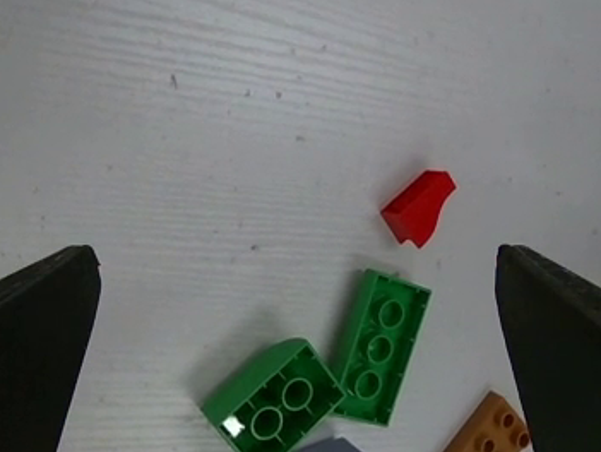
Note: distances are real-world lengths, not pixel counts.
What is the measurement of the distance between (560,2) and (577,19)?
0.047ft

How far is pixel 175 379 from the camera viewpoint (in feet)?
0.876

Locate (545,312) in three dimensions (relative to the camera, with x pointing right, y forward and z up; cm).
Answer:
(4.3, 11.8, -1.5)

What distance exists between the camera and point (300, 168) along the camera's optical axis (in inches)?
11.01

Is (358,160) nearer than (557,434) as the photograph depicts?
No

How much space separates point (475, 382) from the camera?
1.091 ft

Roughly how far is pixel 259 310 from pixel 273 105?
84 millimetres

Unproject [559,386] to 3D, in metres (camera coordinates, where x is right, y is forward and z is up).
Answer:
(0.044, 0.113, -0.027)

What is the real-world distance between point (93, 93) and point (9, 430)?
155 mm

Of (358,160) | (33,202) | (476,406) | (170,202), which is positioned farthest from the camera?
(476,406)

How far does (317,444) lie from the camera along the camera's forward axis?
294mm

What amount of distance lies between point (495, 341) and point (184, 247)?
16.8 centimetres

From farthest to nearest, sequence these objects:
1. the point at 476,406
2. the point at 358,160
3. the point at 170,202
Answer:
the point at 476,406, the point at 358,160, the point at 170,202

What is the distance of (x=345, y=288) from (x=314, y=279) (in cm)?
1.6

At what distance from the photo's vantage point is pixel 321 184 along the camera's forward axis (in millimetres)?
284

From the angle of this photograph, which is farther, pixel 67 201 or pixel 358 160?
pixel 358 160

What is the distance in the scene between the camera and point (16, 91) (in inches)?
9.07

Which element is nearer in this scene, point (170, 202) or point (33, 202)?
point (33, 202)

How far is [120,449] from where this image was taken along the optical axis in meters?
0.261

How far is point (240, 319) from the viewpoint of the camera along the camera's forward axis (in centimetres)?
27.6

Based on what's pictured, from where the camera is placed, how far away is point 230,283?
0.272 m

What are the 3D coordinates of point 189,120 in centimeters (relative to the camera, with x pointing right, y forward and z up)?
(-4.3, 25.7, 4.1)
